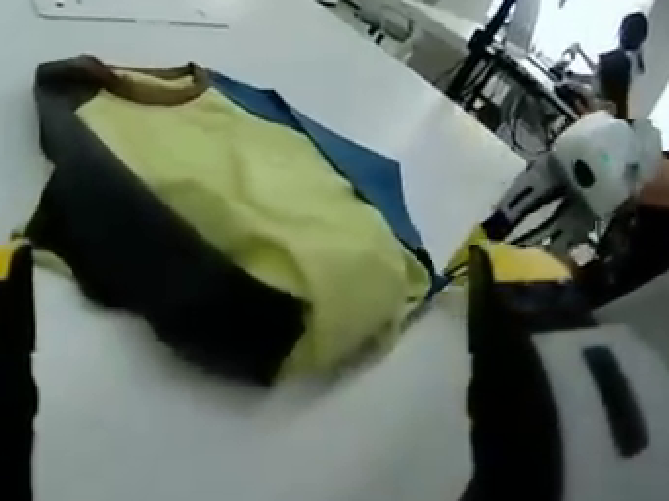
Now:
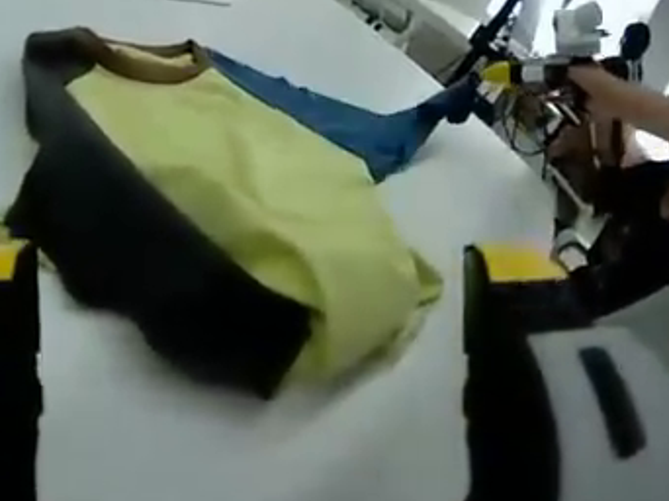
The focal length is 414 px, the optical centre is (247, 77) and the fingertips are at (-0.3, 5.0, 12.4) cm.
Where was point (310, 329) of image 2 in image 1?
[304, 324]
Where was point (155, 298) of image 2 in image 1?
[164, 298]
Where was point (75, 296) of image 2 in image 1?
[92, 299]
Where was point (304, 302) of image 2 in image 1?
[298, 299]
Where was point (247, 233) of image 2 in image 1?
[246, 239]
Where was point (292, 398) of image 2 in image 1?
[290, 386]
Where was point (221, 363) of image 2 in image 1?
[225, 355]
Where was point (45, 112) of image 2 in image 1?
[57, 135]
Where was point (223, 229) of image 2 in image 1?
[224, 236]
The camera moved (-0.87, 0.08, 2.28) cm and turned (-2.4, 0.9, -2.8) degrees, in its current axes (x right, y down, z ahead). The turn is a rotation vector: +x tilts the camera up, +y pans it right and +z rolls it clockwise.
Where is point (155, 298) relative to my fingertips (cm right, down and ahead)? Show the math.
In image 1: (164, 298)
Lens distortion: large, but it has little effect on this depth
Without the rotation = (164, 298) rotated by (2.4, -0.9, 2.8) degrees = (149, 273)
Shift in y = 273 - 298 = -25 px
Pixels from centre = 273 - 77 = 196 px
Depth = (focal length * move down - pixels from centre * move ahead) / shift = (414 * 0.08 - 196 * 2.28) / (-25) = (33.12 - 446.88) / (-25) = -413.76 / (-25) = 16.6 cm
Right of the camera ≈ -4.2 cm
Down from the camera ≈ 10.1 cm
Offset = (right, down, depth) - fingertips = (-4.2, 10.1, 16.6) - (-0.3, 5.0, 12.4) = (-3.9, 5.1, 4.2) cm
Is that point where the fingertips would close? no
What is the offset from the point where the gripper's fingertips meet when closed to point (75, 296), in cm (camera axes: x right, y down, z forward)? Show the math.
In image 1: (92, 299)
Lens distortion: large, but it has little effect on this depth
Without the rotation = (92, 299) rotated by (2.4, -0.9, 2.8) degrees = (78, 271)
Shift in y = 271 - 296 = -25 px
Pixels from centre = 271 - 77 = 194 px
Depth = (focal length * move down - pixels from centre * move ahead) / shift = (414 * 0.08 - 194 * 2.28) / (-25) = (33.12 - 442.32) / (-25) = -409.2 / (-25) = 16.4 cm
Right of the camera ≈ -8.2 cm
Down from the camera ≈ 10.4 cm
Offset = (right, down, depth) - fingertips = (-8.2, 10.4, 16.4) - (-0.3, 5.0, 12.4) = (-7.9, 5.4, 4.0) cm
Is that point where the fingertips would close? no
